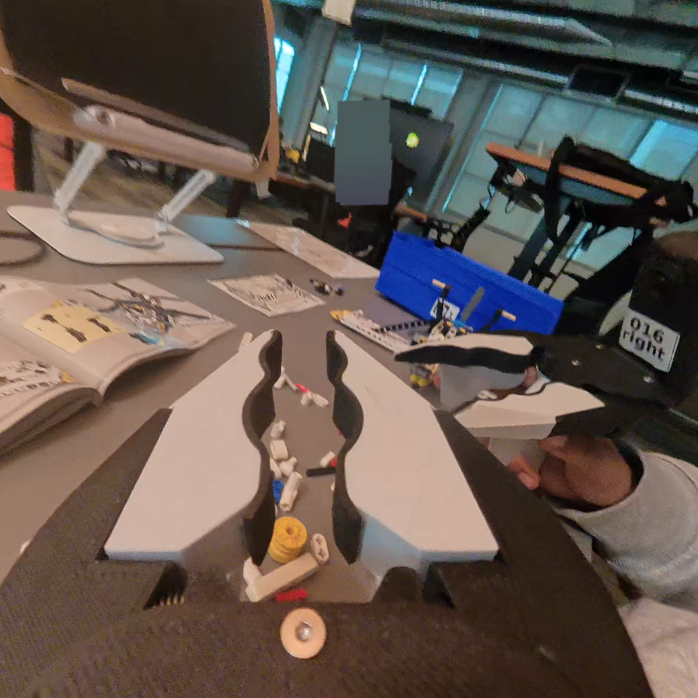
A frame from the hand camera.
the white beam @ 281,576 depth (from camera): 17 cm
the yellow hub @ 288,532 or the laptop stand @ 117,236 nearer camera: The yellow hub
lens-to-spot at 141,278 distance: 40 cm
